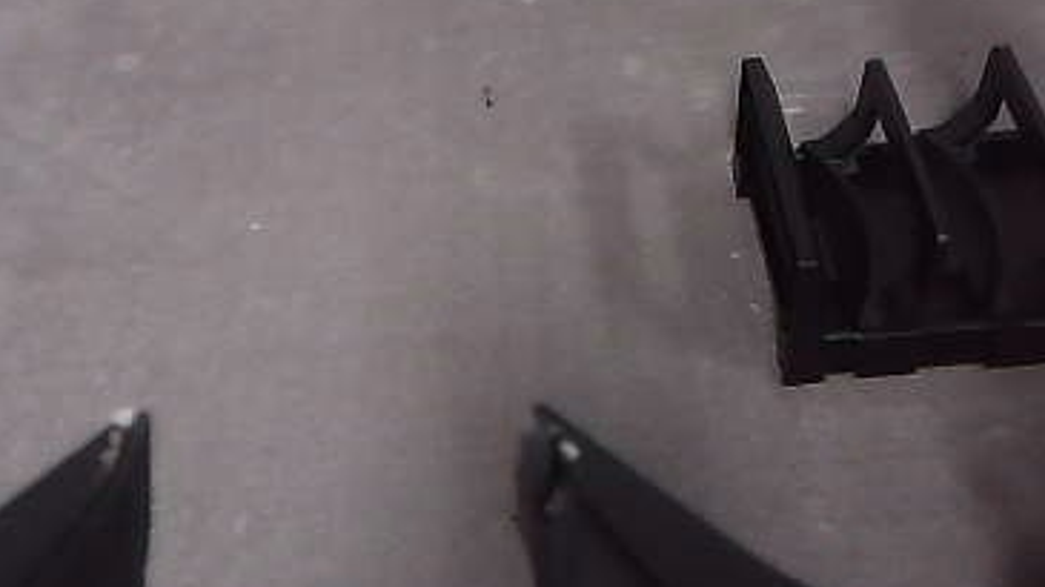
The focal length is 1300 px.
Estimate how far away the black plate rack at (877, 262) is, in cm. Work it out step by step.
Physical size ≈ 12.4 cm
Edge pixels: (978, 85), (997, 363)
Size in pixels = √((997 - 978)² + (363 - 85)²) = 279 px
Distance = focal length × physical size / size in pixels = 1300 × 12.4 / 279 = 57.8 cm
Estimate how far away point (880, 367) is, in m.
0.54
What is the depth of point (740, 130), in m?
0.61
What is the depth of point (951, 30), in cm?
66.8
